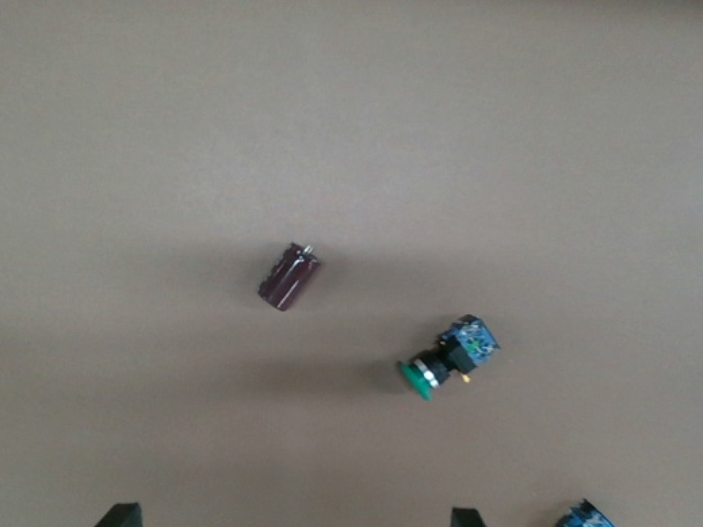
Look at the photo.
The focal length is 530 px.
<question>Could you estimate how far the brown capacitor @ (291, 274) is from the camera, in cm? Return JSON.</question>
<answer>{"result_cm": 42.1}</answer>
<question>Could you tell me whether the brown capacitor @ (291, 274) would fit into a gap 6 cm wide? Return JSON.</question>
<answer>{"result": true}</answer>
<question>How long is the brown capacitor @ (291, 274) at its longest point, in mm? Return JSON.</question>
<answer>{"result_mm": 56}</answer>
